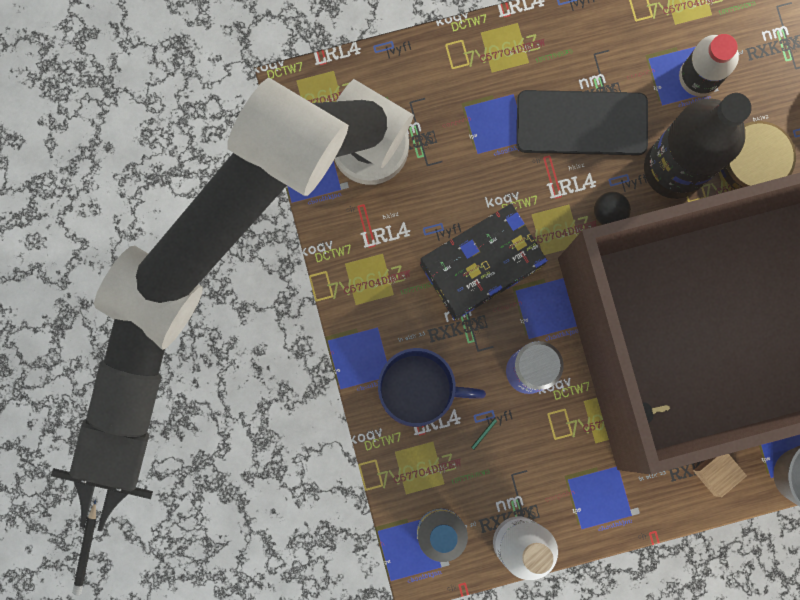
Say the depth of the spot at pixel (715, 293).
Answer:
Roughly 1.64 meters.
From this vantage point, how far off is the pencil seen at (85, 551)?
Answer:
1.35 meters from the camera.
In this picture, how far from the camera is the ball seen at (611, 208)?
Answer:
Close to 1.61 meters.
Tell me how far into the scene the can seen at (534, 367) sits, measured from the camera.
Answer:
It's roughly 1.50 meters from the lens.
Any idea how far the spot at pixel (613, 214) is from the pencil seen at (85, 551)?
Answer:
Around 0.71 meters.
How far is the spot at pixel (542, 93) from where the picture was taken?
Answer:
I'd say 1.66 meters.
